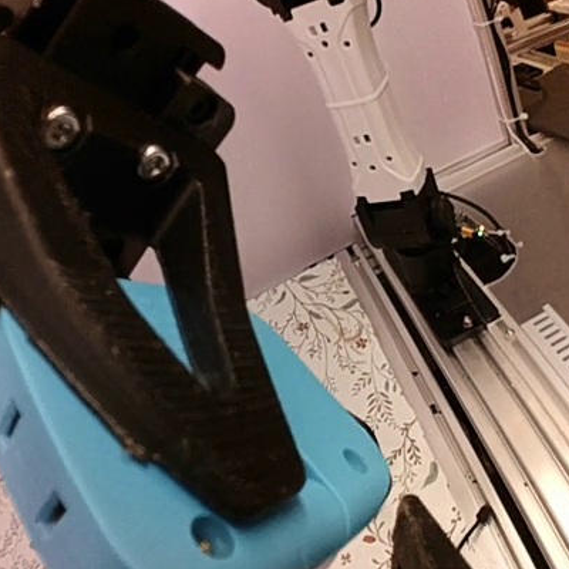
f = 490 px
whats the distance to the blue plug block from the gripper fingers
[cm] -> 6.1
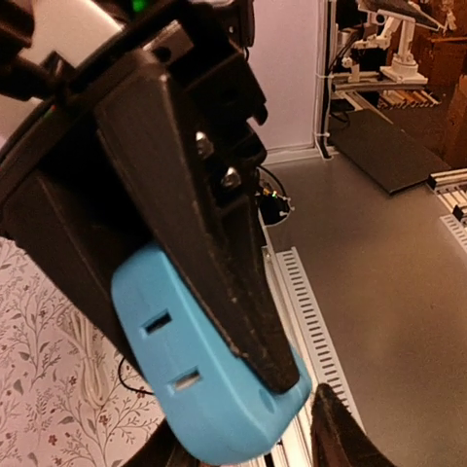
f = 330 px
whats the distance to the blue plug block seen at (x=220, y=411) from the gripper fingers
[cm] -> 4.4
